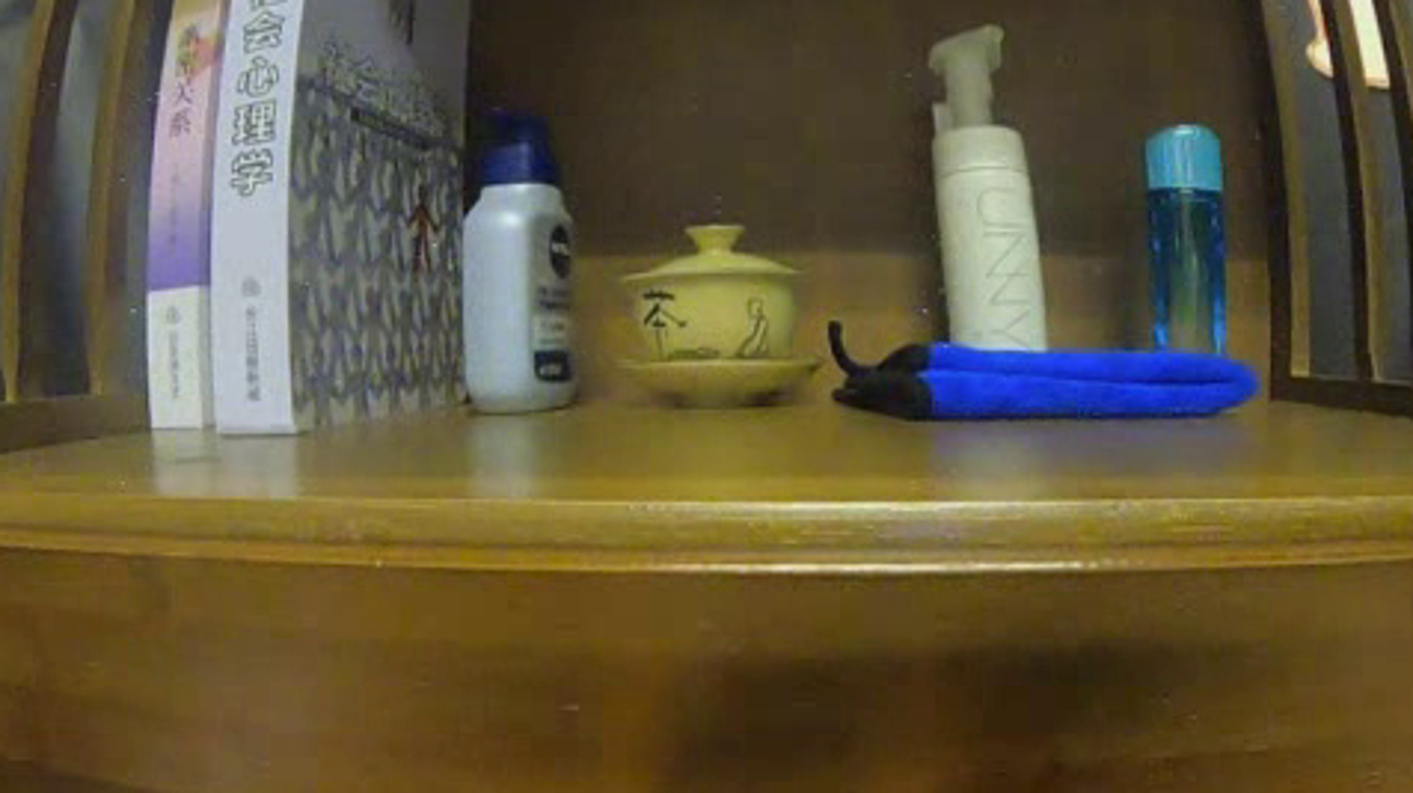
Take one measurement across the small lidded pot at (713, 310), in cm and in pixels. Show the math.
Physical span: about 7.1 cm
Edges: (627, 314), (800, 314)
Span in the image = 800 - 627 = 173 px
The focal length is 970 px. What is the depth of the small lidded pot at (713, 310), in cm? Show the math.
Depth = focal length * physical span / span in the image = 970 * 7.1 / 173 = 39.8 cm
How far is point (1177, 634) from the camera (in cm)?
15.3
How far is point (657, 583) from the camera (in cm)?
16.0
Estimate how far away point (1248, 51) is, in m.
0.449
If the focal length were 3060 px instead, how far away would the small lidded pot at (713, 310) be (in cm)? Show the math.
Depth = focal length * physical span / span in the image = 3060 * 7.1 / 173 = 125.6 cm
